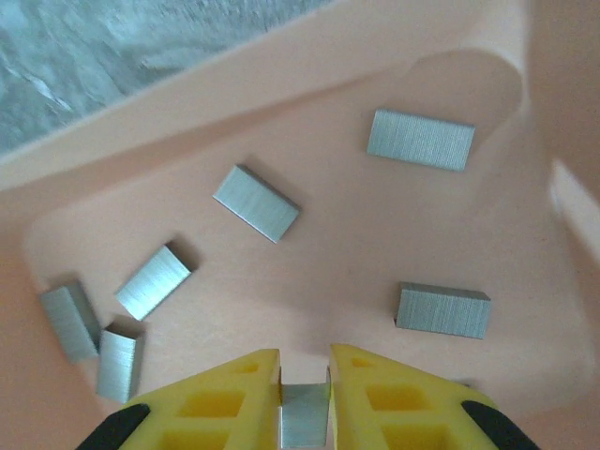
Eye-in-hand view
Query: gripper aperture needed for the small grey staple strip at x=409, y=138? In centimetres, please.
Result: 1.2
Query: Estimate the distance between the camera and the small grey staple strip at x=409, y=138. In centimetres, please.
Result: 9.9
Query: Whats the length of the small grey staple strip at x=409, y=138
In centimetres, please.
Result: 2.7
